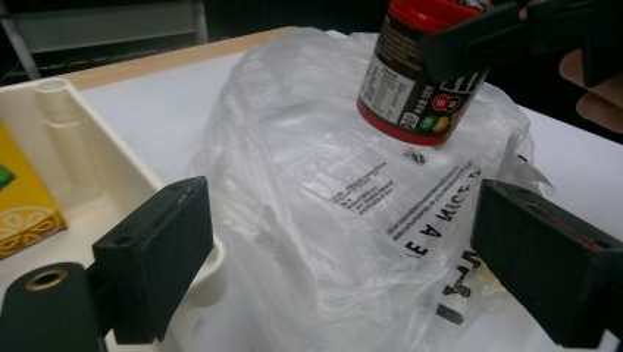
Report the depth value at the spot at column 179, row 99.

0.356 metres

Is the spot at column 465, row 21 less than 0.09 metres out from the lens? Return a boolean.

False

Tell me the distance between the spot at column 331, row 332 and the spot at column 504, row 232.

0.092 metres

Less than 0.06 metres from the camera: is that where the spot at column 469, row 34 is? Return a boolean.

False

Depth to the spot at column 504, row 232, please.

0.082 metres

Give the 3D distance separating the spot at column 179, row 99 and the spot at column 465, row 21.

0.306 metres

